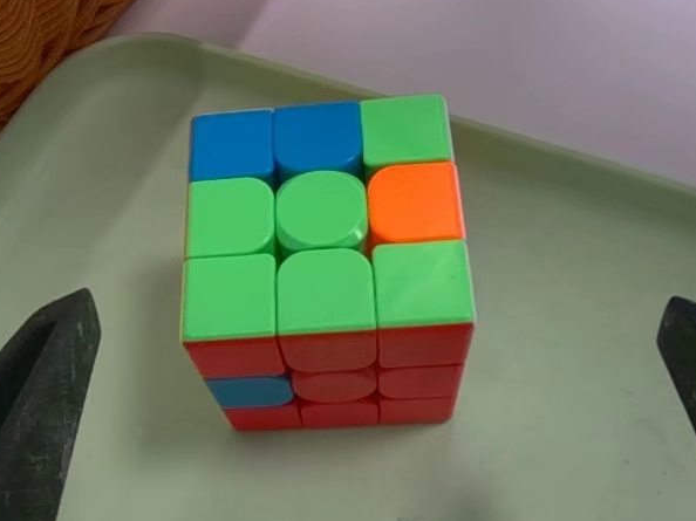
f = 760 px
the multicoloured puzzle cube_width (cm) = 5.5
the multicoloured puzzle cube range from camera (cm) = 14.1
